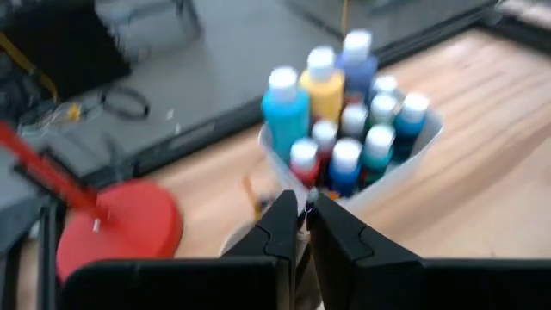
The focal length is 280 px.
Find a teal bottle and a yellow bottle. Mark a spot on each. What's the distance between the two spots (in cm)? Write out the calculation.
Teal bottle: pixel (286, 100), depth ≈ 28.0 cm
Yellow bottle: pixel (322, 77), depth ≈ 29.7 cm
Difference across the image ≈ 4.8 cm
Depth difference = 29.7 − 28.0 = 1.7 cm
Straight-line distance = √(difference across the image² + depth difference²) = √(4.8² + 1.7²) = 5.1 cm
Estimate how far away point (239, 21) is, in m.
2.625
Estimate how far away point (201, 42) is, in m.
2.435
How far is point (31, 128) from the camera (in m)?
1.882
